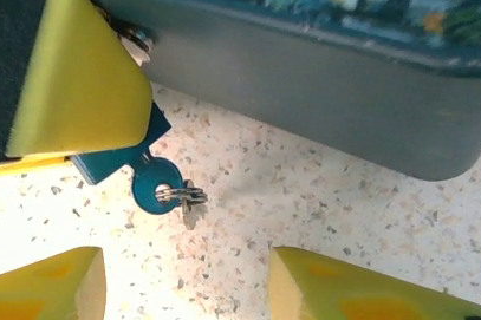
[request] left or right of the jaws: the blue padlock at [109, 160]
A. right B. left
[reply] B
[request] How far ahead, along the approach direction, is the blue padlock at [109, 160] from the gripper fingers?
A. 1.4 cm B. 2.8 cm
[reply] B
